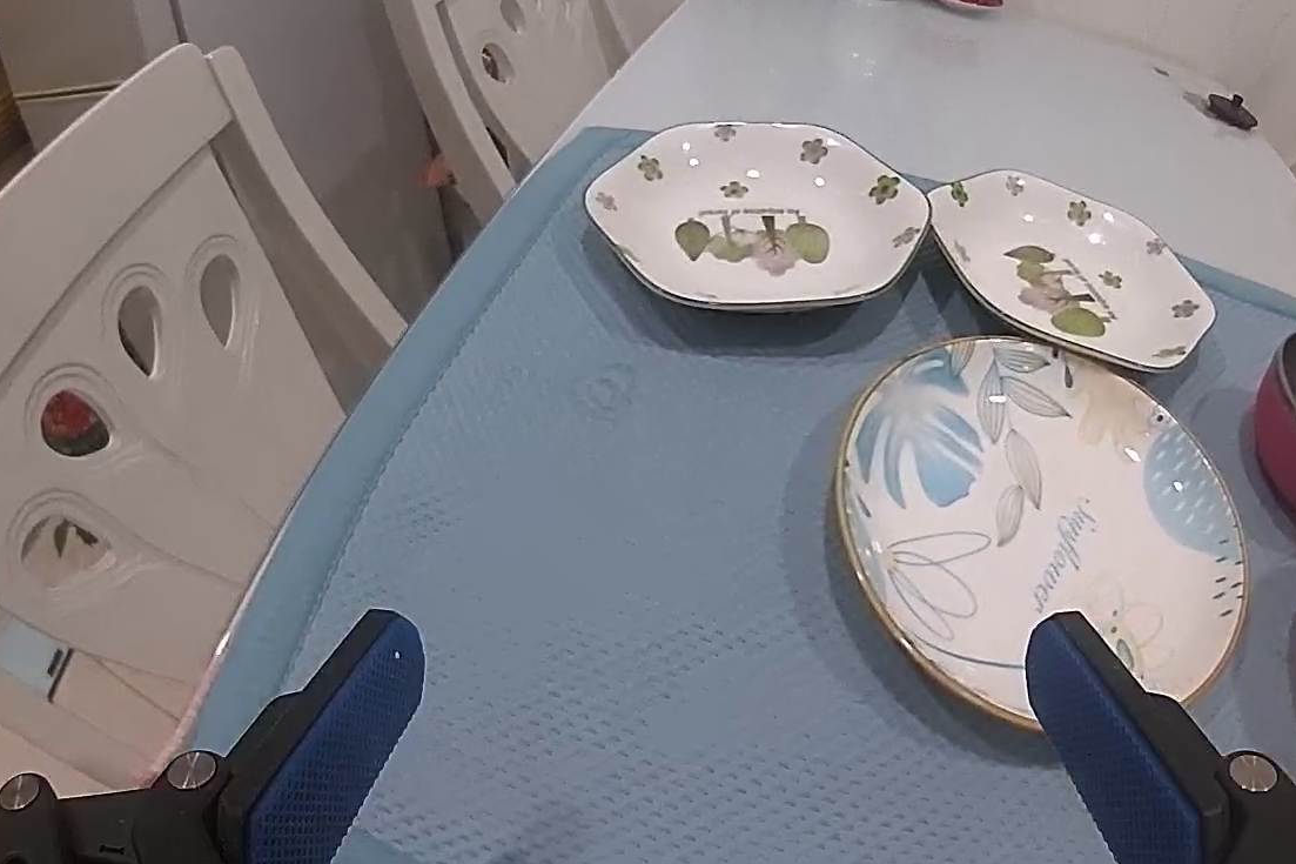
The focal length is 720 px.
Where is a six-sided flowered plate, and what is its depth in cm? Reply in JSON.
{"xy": [758, 216], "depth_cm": 42.7}
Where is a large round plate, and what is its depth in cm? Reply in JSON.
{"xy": [1038, 518], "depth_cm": 29.9}
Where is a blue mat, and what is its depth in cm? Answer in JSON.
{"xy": [610, 541], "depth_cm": 28.7}
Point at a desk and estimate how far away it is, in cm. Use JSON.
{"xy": [902, 59], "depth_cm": 67.1}
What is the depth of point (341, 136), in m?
0.971
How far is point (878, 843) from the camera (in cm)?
21.4
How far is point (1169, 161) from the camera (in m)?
0.594
